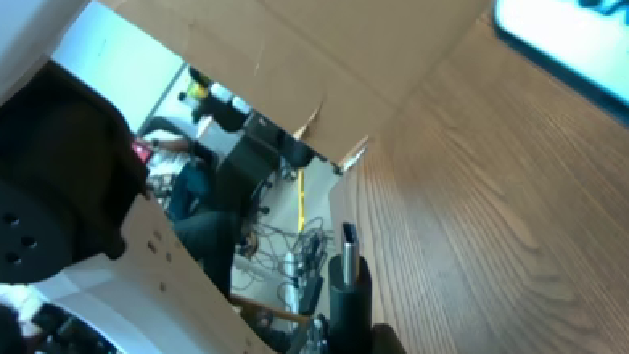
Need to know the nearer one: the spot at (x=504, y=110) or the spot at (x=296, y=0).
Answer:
spot at (x=504, y=110)
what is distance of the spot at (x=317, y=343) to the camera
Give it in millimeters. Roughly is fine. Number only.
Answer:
80
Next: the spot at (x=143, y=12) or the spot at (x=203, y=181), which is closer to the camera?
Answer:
spot at (x=143, y=12)
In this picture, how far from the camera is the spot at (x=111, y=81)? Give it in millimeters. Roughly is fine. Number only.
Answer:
3525
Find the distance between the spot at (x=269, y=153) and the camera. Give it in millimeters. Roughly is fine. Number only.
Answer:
3529
